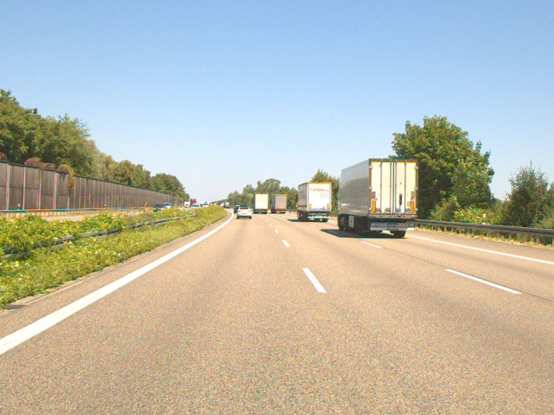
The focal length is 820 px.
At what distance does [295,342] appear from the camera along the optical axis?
923 centimetres

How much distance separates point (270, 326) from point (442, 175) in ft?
196

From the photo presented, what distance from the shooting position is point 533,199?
4482 centimetres

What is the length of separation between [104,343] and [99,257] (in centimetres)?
1132

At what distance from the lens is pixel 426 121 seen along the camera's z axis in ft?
232

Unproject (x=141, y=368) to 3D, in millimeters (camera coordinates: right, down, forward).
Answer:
(-1278, 1453, 7801)

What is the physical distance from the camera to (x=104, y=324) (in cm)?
1062

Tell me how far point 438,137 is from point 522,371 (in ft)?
212

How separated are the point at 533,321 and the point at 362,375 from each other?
15.0ft

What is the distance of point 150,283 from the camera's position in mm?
16139

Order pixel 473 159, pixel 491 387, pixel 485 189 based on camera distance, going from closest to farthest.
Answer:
pixel 491 387 → pixel 485 189 → pixel 473 159

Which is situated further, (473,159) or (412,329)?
(473,159)

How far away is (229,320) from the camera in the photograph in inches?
435

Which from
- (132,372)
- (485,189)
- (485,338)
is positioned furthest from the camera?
(485,189)

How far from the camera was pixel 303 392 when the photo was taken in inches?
266

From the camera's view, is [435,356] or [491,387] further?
[435,356]

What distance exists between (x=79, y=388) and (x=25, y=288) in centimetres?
772

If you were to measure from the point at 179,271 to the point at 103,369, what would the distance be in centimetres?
1167

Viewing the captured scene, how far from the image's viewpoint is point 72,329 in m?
10.1

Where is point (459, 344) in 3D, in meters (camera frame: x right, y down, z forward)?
(2.08, 1.49, 9.23)

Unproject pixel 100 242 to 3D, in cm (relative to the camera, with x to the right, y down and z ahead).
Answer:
(-502, 95, 2345)

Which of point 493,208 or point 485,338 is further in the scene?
point 493,208

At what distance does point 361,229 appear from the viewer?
46511 mm
